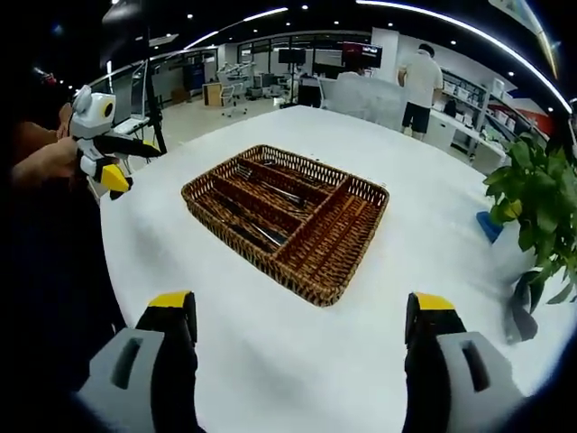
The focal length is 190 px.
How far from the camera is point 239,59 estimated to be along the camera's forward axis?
4.435m

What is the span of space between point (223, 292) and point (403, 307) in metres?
0.275

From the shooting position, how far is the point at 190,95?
463.3cm

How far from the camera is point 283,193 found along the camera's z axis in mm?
393

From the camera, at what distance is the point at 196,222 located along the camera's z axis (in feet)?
1.129

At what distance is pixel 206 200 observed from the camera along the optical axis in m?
0.379

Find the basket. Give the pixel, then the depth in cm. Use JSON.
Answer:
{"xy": [257, 262], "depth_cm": 26.9}

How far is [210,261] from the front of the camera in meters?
0.283

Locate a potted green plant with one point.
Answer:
(541,194)

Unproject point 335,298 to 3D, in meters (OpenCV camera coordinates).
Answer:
(0.048, 0.116, 0.229)

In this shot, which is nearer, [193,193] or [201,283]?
[201,283]

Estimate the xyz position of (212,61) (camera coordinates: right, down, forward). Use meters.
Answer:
(-2.747, -4.696, 4.174)

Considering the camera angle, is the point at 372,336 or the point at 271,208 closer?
the point at 372,336

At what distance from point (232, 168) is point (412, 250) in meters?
0.441

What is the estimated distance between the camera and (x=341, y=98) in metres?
0.980

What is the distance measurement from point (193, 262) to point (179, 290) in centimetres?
5.6

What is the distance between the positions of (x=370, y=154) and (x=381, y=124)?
1.506 feet

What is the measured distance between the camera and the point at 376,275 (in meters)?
0.279

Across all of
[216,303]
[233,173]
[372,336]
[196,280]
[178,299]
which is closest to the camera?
[178,299]
